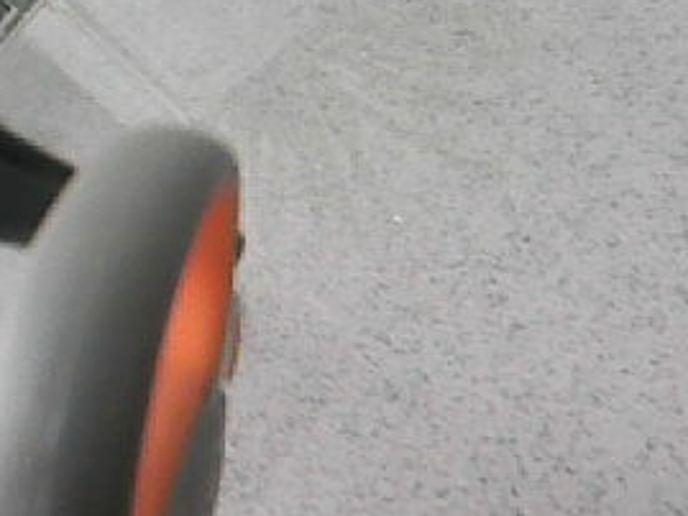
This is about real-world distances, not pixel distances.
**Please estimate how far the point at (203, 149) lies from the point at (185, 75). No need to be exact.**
32 in.

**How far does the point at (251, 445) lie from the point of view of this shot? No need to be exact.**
22 in.

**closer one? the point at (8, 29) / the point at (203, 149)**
The point at (203, 149).

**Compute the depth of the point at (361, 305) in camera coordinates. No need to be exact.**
22 in.

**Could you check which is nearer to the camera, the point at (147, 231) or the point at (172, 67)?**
The point at (147, 231).

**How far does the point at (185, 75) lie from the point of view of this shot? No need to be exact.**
35 in.

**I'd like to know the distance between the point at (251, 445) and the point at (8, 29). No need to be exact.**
31 in.

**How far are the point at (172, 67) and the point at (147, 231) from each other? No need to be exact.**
33 in.

